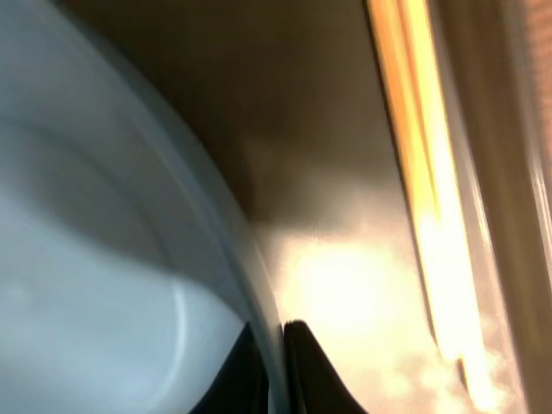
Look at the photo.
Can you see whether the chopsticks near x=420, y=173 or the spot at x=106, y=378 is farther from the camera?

Farther: the spot at x=106, y=378

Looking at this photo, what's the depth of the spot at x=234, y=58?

Roughly 10.8 cm.

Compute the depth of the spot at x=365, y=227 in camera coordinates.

Around 12.3 cm.

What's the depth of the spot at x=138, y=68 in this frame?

Maybe 11.0 cm.

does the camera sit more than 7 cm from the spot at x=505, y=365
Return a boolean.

true

